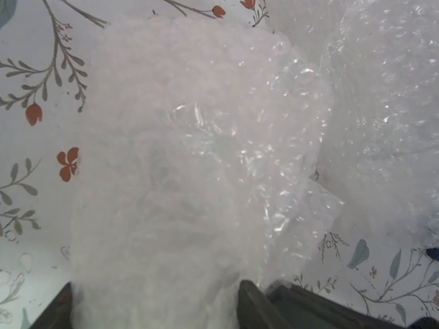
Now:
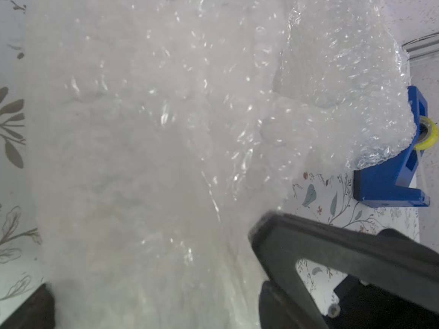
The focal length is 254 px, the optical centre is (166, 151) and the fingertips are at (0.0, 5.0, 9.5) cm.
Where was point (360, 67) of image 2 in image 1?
[432, 109]
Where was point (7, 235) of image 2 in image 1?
out of view
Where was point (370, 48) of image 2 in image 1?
out of view
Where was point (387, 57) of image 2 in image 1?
out of view
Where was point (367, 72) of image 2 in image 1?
out of view
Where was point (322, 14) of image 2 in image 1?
[375, 38]
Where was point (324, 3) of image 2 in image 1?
[379, 25]
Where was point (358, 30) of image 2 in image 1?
[431, 59]
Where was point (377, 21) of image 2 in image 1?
out of view
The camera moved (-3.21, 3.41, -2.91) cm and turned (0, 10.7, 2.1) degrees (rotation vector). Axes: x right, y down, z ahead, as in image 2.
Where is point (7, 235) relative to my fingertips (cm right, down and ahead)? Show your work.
Match in image 1: out of view, so can't triangulate
Depth ≈ 12.4 cm
Right of the camera ≈ -7.7 cm
Down from the camera ≈ 3.8 cm
From the fingertips = (right, down, depth) − fingertips = (-7.7, 3.8, 12.4) − (0.0, 5.0, 9.5) = (-7.7, -1.2, 2.9) cm
Is that point where the fingertips would close? no
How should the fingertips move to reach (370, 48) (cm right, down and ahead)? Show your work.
Match in image 1: out of view, so can't triangulate
Depth ≈ 18.8 cm
Right of the camera ≈ 15.3 cm
Down from the camera ≈ -7.2 cm
From the fingertips = (right, down, depth) − fingertips = (15.3, -7.2, 18.8) − (0.0, 5.0, 9.5) = (15.3, -12.2, 9.3) cm
Is that point where the fingertips would close? no
